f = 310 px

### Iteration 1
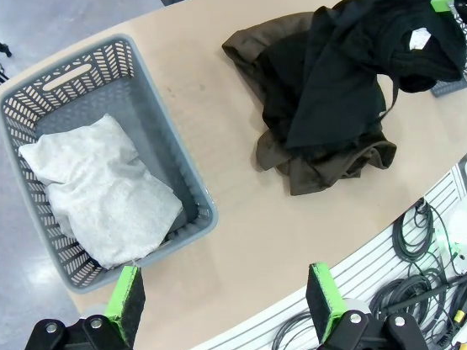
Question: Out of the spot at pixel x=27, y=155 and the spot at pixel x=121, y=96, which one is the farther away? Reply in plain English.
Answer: The spot at pixel x=121, y=96 sits farther back.

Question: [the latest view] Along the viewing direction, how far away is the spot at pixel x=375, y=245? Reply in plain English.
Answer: Depth: 0.734 metres.


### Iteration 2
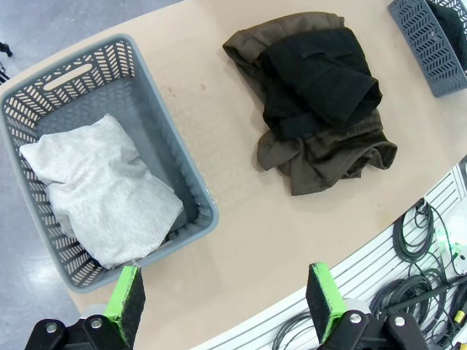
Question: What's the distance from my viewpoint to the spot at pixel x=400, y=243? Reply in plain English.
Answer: Somewhere near 0.736 metres.

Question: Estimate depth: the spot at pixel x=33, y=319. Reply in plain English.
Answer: Maybe 1.151 metres.

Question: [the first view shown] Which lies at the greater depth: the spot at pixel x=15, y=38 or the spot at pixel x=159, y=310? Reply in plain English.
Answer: It's the spot at pixel x=15, y=38.


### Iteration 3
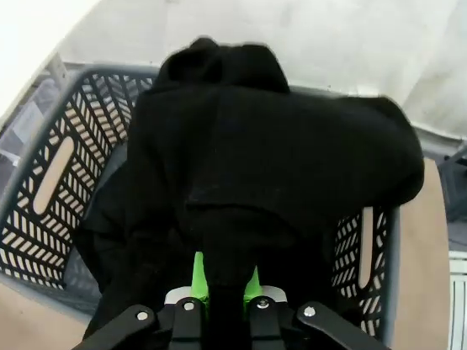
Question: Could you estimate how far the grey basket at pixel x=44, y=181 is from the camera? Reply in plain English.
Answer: Estimated at 0.244 metres.

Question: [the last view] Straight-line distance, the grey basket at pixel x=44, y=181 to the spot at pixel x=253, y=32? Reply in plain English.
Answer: 1.305 metres or so.

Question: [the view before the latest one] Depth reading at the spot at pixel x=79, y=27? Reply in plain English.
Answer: It's roughly 1.329 metres from the lens.

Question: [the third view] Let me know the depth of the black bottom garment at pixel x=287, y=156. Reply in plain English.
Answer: I'd say 0.142 metres.

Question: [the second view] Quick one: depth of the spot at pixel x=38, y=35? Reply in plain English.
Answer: Estimated at 1.277 metres.

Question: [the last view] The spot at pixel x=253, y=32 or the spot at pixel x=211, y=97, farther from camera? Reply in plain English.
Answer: The spot at pixel x=253, y=32 is the farther one.

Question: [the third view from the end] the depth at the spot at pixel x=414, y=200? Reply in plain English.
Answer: It's 0.606 metres away.

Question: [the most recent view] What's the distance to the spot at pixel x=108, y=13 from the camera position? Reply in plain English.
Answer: Depth: 1.336 metres.

